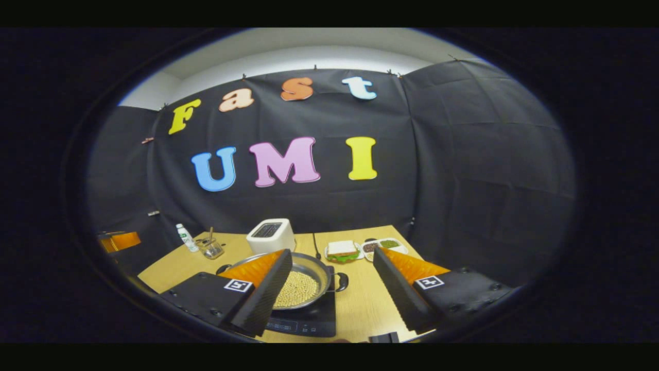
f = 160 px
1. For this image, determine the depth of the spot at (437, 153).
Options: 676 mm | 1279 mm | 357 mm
676 mm
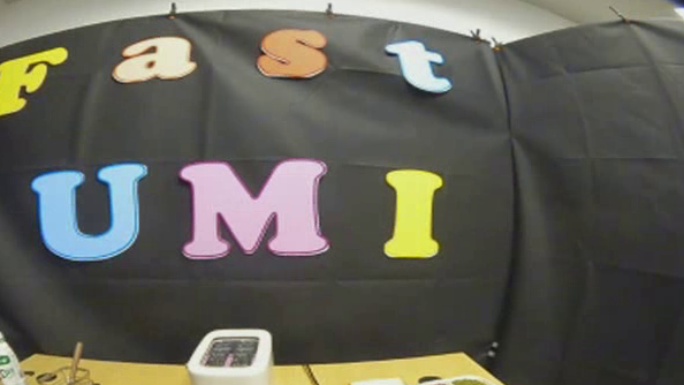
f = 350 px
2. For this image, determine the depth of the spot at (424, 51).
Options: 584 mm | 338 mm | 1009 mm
1009 mm
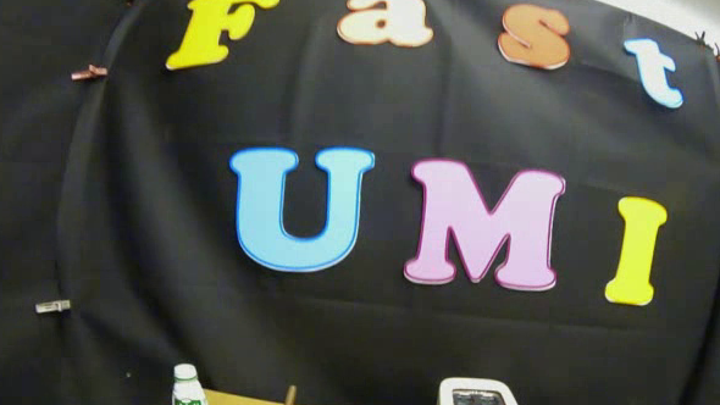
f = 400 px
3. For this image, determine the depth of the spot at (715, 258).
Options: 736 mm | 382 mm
736 mm
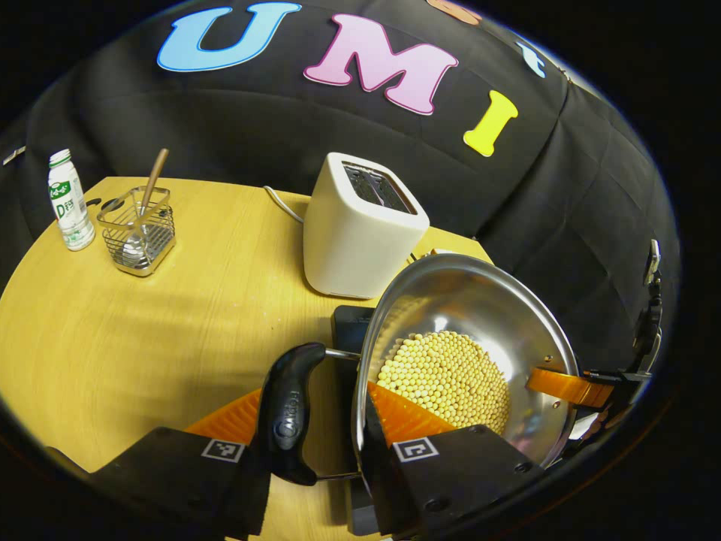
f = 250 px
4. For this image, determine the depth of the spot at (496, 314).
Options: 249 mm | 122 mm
249 mm
